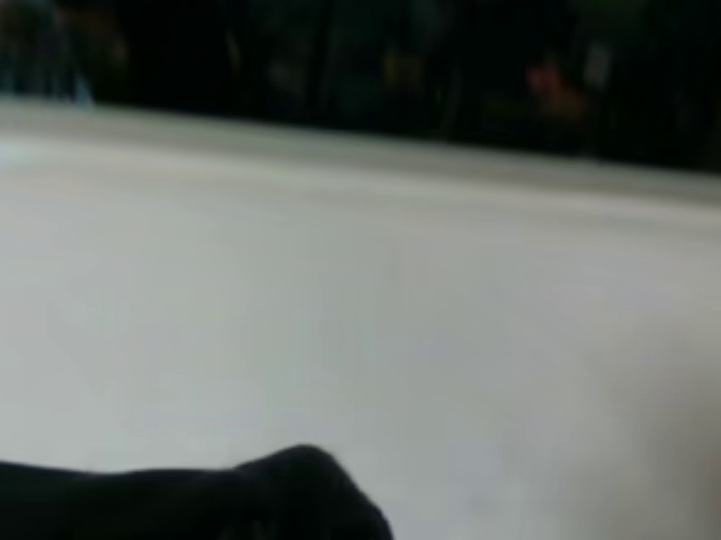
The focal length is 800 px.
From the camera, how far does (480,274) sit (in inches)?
21.30

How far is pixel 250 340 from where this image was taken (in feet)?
1.727

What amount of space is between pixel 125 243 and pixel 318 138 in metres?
0.140

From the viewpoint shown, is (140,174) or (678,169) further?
(678,169)

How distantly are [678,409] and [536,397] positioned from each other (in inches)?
4.72

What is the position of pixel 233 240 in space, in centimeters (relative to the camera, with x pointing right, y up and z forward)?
(-8.0, 1.9, 49.3)

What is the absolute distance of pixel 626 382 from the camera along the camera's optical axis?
60.9 centimetres

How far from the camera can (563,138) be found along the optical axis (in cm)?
57.3

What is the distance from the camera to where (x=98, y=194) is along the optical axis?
0.463 metres

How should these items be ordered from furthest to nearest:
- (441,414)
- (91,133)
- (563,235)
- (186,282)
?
(441,414), (563,235), (186,282), (91,133)

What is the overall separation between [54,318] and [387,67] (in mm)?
269

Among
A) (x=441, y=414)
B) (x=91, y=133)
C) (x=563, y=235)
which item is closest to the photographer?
(x=91, y=133)

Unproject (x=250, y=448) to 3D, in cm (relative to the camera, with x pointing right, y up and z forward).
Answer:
(-7.9, -12.7, 56.5)

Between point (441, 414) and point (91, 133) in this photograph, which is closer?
point (91, 133)

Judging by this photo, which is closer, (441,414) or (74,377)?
(74,377)

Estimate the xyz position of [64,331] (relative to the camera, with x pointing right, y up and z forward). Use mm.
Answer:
(-189, -39, 494)

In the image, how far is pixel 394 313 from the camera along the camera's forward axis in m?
0.540

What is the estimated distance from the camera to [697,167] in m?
0.607

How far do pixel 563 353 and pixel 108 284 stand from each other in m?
0.321

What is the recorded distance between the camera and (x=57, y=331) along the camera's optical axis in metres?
0.493

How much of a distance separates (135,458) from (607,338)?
13.64 inches

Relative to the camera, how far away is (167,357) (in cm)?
51.9

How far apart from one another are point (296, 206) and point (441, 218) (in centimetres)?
9.5
